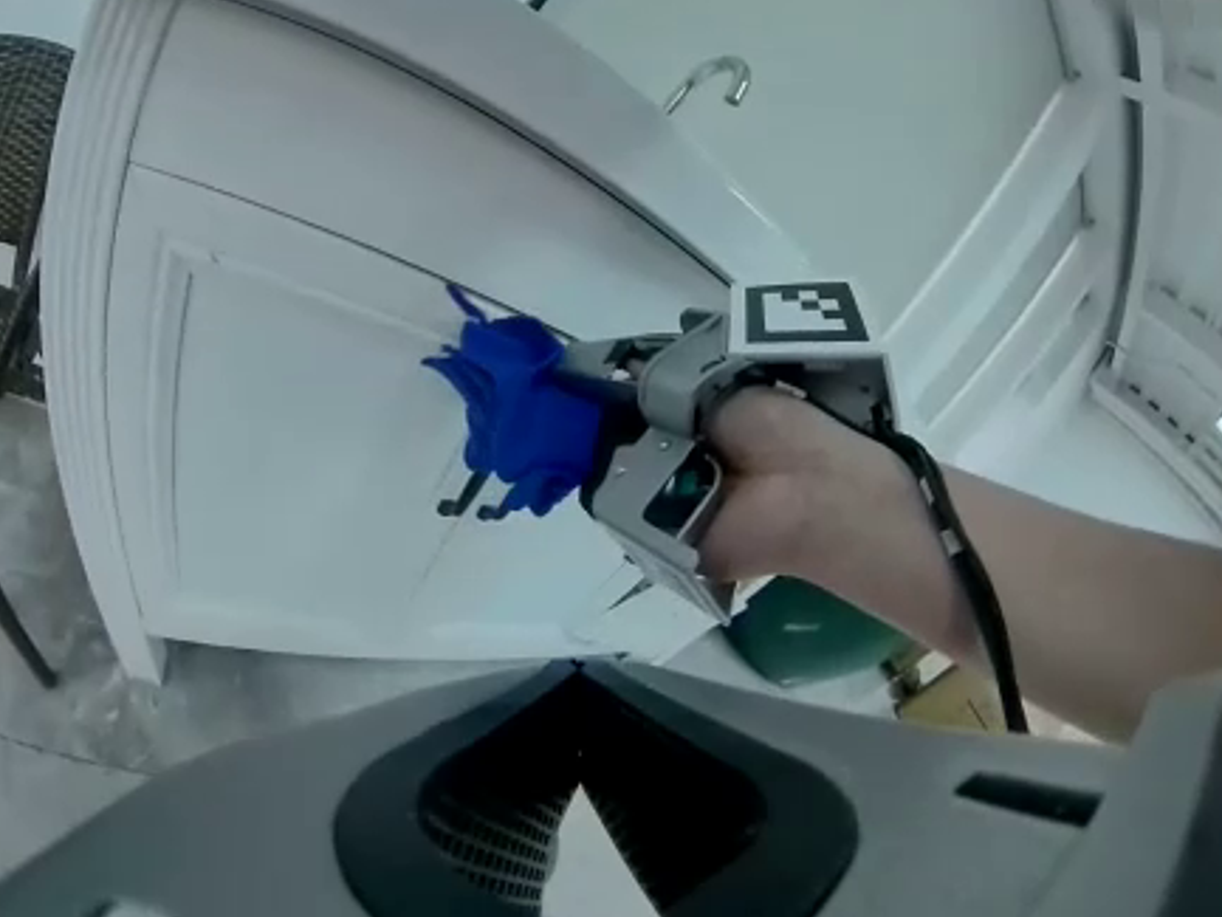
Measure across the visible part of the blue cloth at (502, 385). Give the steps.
Actual span: about 13.2 cm
Opposite edges: (463, 321), (569, 494)
Apparent span = sqrt((569 - 463)^2 + (494 - 321)^2) = 203 px
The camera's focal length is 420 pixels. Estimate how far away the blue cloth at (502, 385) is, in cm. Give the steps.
Depth = focal length * actual span / apparent span = 420 * 13.2 / 203 = 27.3 cm
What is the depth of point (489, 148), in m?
0.197
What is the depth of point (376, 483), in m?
0.330
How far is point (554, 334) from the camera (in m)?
0.290
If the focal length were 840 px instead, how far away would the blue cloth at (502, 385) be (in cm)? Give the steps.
Depth = focal length * actual span / apparent span = 840 * 13.2 / 203 = 54.6 cm
